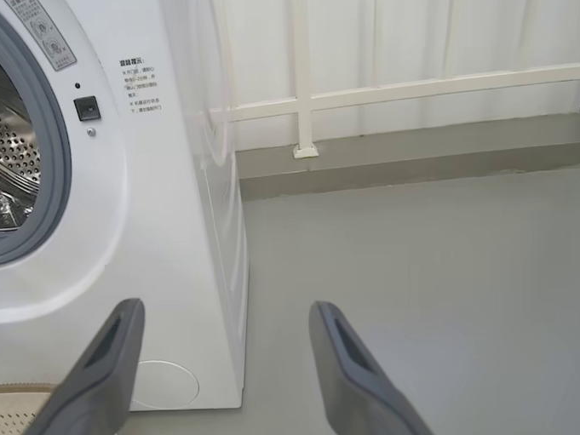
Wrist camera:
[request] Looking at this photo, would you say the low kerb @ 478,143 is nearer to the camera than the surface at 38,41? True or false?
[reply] False.
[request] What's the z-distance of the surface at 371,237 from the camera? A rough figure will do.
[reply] Approximately 99 cm.
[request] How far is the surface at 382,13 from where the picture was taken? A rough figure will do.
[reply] Approximately 114 cm.
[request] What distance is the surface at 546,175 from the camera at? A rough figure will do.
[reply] Approximately 118 cm.
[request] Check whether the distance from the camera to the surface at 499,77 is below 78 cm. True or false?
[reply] False.
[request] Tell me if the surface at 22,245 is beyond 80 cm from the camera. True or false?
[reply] False.
